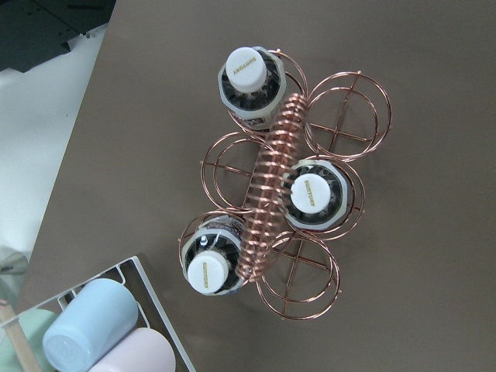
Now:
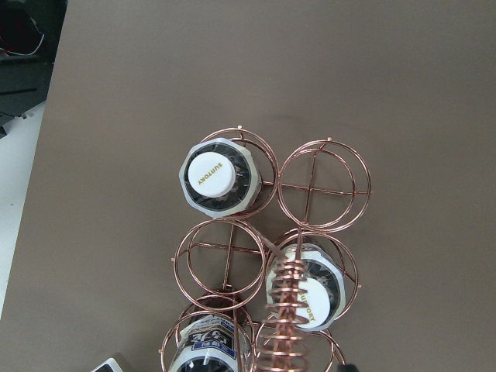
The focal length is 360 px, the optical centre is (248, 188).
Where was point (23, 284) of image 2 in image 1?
[69, 179]
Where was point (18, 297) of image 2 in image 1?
[63, 190]
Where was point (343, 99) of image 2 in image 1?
[383, 50]
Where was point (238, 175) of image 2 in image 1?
[268, 78]
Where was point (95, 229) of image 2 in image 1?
[137, 139]
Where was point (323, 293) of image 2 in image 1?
[326, 188]
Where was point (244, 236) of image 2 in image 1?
hidden
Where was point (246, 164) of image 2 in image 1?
[277, 72]
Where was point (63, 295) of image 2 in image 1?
[102, 194]
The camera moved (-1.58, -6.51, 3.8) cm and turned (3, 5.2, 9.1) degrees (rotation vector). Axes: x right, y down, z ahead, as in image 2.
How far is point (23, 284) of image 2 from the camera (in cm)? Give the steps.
In image 1: (69, 179)
Lens distortion: small
Without the rotation = (69, 179) rotated by (-3, -5.2, -9.1) degrees = (28, 230)
Parallax in y = 230 - 284 = -54 px
Pixels from centre = 230 - 188 = 42 px
Depth = (focal length × move down - pixels from centre × move ahead) / parallax = (360 × (-6.51) - 42 × 3.8) / (-54) = (-2343.6 - 159.6) / (-54) = -2503.2 / (-54) = 46.4 cm
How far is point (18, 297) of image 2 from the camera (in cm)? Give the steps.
In image 1: (63, 190)
Lens distortion: small
Without the rotation = (63, 190) rotated by (-3, -5.2, -9.1) degrees = (23, 243)
Parallax in y = 243 - 297 = -54 px
Pixels from centre = 243 - 188 = 55 px
Depth = (focal length × move down - pixels from centre × move ahead) / parallax = (360 × (-6.51) - 55 × 3.8) / (-54) = (-2343.6 - 209) / (-54) = -2552.6 / (-54) = 47.3 cm
